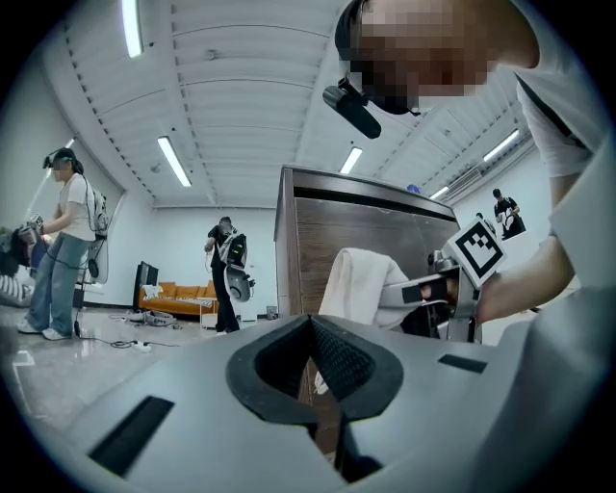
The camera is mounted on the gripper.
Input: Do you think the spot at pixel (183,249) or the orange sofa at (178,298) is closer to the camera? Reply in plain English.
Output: The orange sofa at (178,298) is nearer the lens.
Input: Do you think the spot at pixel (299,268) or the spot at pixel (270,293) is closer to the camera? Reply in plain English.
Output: The spot at pixel (299,268) is nearer the lens.
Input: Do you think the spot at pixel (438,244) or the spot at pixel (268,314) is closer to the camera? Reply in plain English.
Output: The spot at pixel (438,244) is nearer the lens.
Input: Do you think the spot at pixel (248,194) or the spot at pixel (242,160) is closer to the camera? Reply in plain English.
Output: The spot at pixel (242,160) is nearer the lens.
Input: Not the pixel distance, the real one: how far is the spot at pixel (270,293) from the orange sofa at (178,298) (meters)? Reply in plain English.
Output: About 2.01 m.
